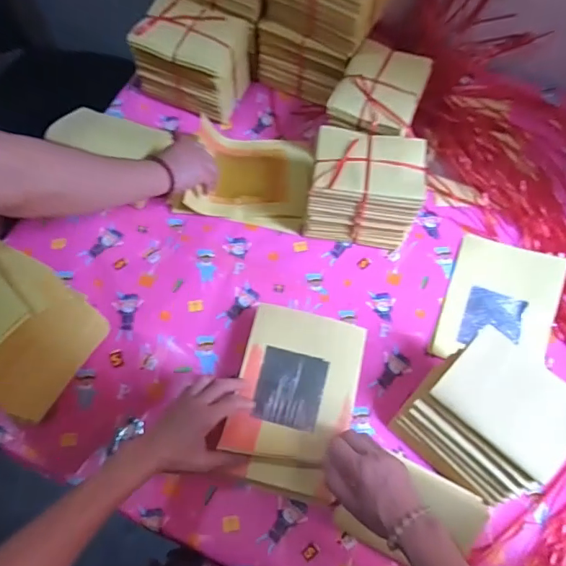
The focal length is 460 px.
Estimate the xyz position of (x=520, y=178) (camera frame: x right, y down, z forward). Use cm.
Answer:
(40.9, -17.8, 81.1)

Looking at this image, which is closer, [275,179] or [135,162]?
[135,162]

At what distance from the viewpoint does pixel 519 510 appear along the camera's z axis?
59.6cm

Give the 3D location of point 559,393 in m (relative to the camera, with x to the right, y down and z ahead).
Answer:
(0.326, 0.131, 0.544)

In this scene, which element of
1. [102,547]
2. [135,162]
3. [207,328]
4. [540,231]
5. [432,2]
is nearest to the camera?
[135,162]

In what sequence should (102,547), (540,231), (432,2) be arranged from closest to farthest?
(540,231) < (432,2) < (102,547)

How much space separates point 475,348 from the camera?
563 millimetres

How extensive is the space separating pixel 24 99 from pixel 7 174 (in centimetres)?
112.9

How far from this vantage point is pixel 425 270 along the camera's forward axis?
0.764 metres

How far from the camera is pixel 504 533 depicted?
591 millimetres

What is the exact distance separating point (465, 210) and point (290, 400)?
0.461 m

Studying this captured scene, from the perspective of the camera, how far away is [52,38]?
1.338 metres

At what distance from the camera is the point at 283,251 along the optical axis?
2.490 feet

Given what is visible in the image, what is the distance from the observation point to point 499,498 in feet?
1.823

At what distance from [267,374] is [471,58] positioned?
75.7cm

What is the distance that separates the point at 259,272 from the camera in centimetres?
73.9

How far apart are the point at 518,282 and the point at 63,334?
2.224 ft

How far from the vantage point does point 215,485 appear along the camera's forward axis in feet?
1.952

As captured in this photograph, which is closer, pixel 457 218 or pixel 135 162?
pixel 135 162

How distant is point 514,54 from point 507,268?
0.439 meters

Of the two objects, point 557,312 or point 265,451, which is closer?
point 265,451

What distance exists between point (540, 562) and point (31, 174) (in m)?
0.756

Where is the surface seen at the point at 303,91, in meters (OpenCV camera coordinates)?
(0.038, -0.353, 0.874)
